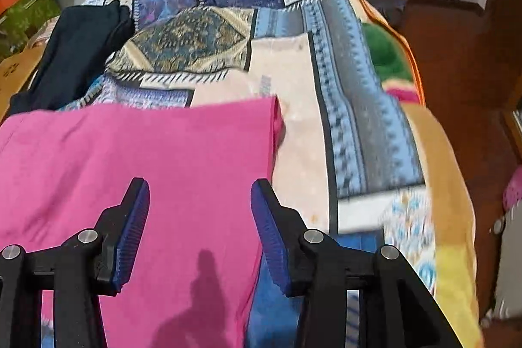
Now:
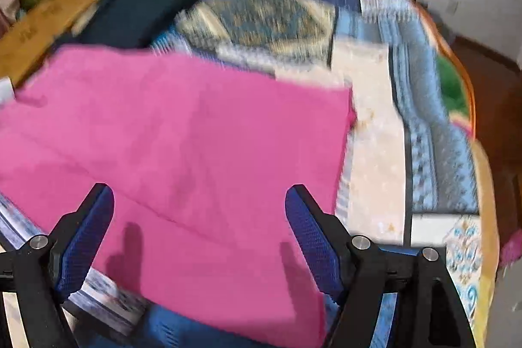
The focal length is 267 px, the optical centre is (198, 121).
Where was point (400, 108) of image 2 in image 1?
[322, 92]
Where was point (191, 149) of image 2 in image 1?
[102, 180]
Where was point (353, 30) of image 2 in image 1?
[272, 28]
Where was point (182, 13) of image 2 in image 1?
[114, 51]
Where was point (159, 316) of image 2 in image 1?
hidden
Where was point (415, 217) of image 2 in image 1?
[341, 202]
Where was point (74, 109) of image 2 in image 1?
[18, 164]
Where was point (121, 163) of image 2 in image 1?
[49, 201]
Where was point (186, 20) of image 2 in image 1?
[114, 59]
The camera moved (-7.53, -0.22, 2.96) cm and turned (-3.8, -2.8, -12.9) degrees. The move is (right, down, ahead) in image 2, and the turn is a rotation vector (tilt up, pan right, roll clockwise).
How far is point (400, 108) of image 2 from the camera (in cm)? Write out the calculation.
In image 1: (322, 92)
Lens distortion: too large to triangulate
Depth ≈ 25.4 cm
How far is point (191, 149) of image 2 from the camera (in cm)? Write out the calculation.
In image 1: (102, 180)
Lens distortion: too large to triangulate
Depth ≈ 19.4 cm
